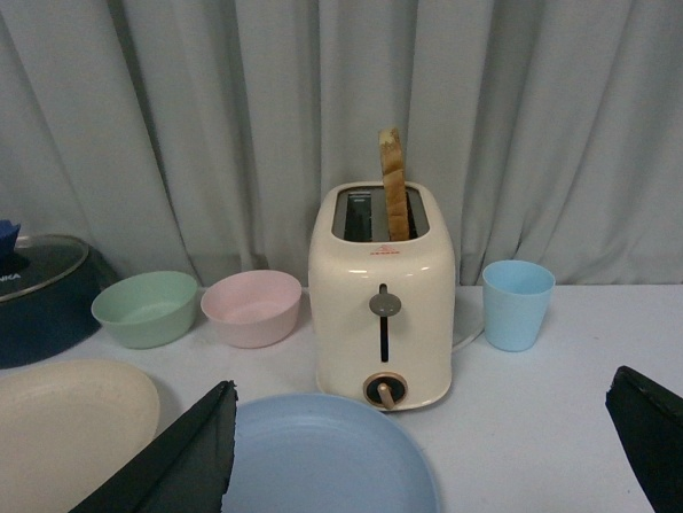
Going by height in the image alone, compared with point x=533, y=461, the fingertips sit higher.
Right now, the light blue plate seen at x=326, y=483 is 31 cm from the gripper tips.
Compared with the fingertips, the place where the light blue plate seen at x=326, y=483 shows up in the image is lower.
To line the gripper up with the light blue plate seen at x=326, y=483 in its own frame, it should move 4 cm to the left and 26 cm down.
